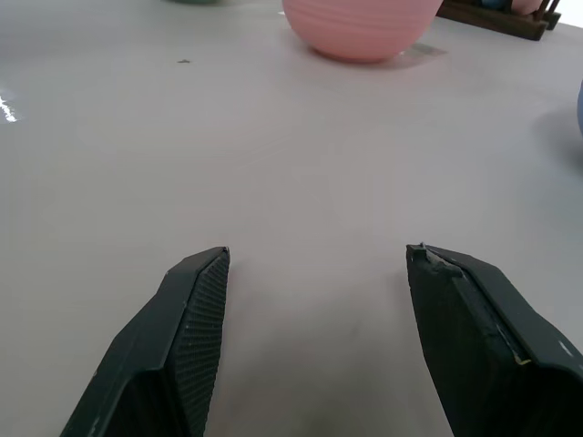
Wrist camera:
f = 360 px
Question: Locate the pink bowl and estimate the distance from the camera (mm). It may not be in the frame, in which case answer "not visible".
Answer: 362,27, 250 mm

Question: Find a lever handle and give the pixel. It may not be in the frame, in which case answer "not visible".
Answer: not visible

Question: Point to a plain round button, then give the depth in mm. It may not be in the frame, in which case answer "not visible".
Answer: not visible

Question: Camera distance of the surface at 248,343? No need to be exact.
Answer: 95 mm

